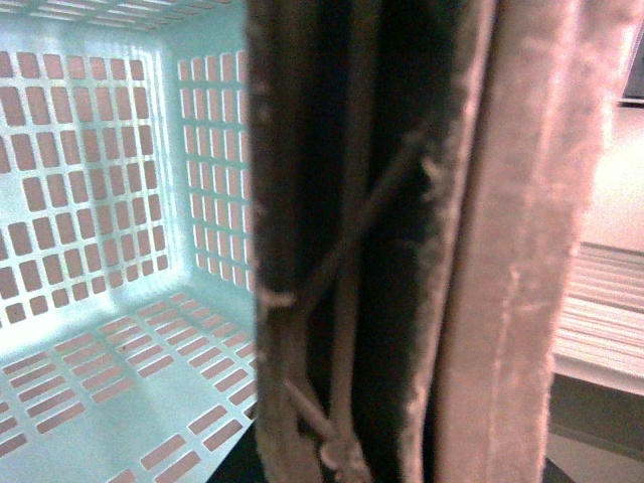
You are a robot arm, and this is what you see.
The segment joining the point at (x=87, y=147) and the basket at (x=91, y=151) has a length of 0.4 centimeters.
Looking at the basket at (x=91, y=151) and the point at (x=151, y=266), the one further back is the point at (x=151, y=266).
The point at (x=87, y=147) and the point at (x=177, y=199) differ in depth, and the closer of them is the point at (x=87, y=147).
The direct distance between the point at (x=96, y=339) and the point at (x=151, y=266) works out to 7.1 centimeters.
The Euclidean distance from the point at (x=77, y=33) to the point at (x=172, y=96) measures 6.7 centimeters.
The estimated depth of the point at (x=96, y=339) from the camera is 29.6 centimeters.
